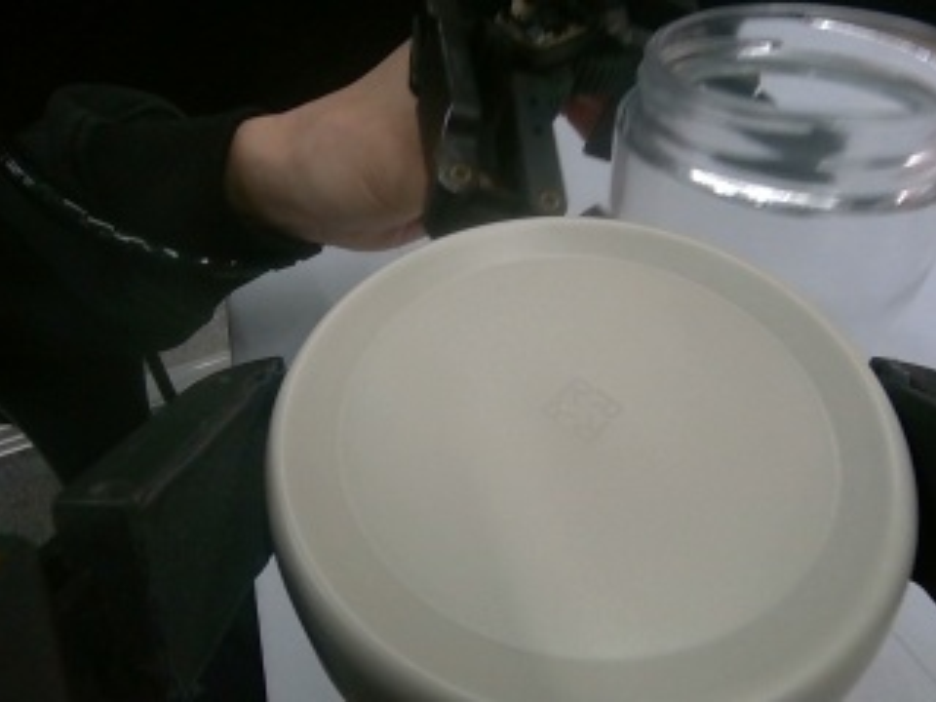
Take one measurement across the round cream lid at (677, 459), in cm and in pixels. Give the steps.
Actual size ≈ 7.4 cm
Endpoints: (270, 459), (908, 459)
Size in the image = 908 - 270 = 638 px
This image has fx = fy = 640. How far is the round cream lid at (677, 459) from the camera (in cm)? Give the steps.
Depth = focal length × actual size / size in the image = 640 × 7.4 / 638 = 7.4 cm
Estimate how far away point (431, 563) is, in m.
0.066
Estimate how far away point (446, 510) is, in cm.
7.0
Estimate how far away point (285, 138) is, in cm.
23.7
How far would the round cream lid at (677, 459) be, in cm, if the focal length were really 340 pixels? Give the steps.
Depth = focal length × actual size / size in the image = 340 × 7.4 / 638 = 3.9 cm
